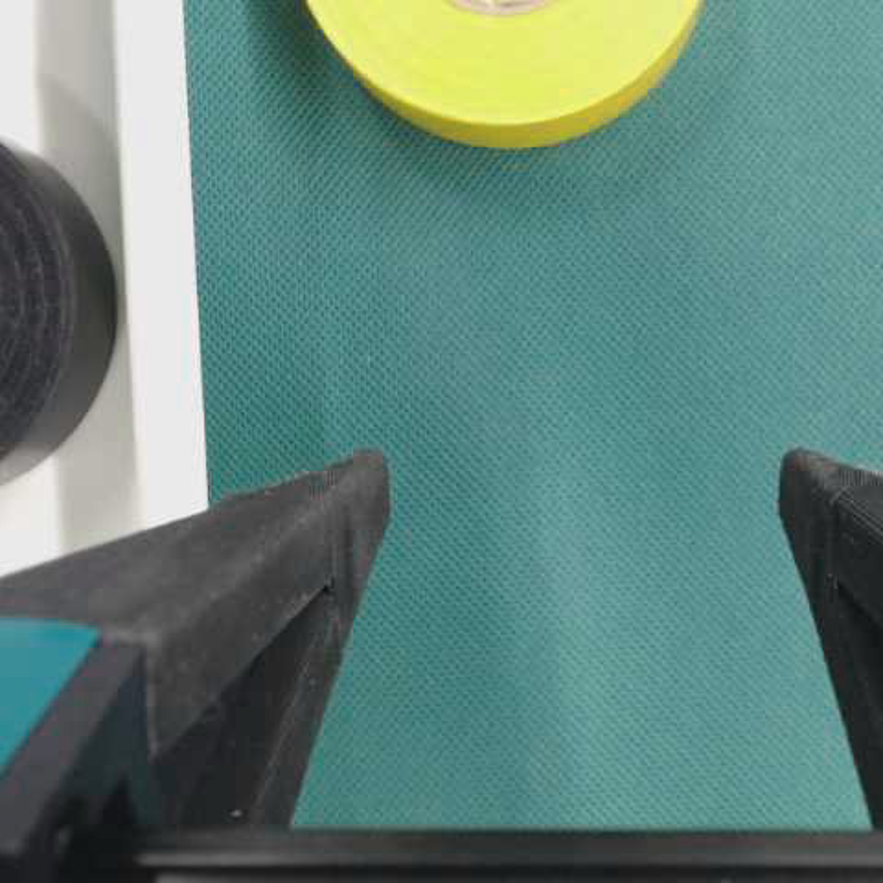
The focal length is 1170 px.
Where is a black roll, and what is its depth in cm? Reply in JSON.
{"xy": [28, 315], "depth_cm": 19.4}
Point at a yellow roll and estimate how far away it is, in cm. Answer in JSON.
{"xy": [504, 65], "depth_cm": 19.9}
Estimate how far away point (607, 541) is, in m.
0.217
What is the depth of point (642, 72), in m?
0.199
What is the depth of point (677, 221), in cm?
21.7
